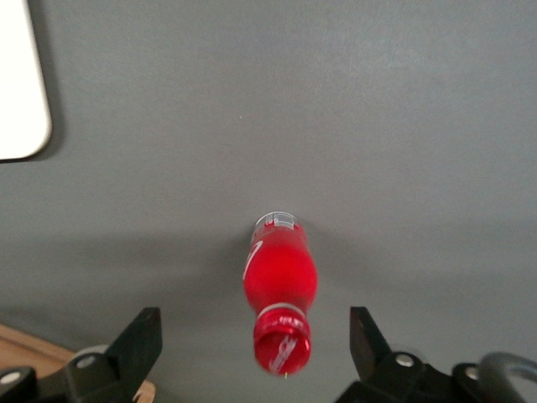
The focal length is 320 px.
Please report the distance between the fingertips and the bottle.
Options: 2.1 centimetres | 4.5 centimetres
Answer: 4.5 centimetres
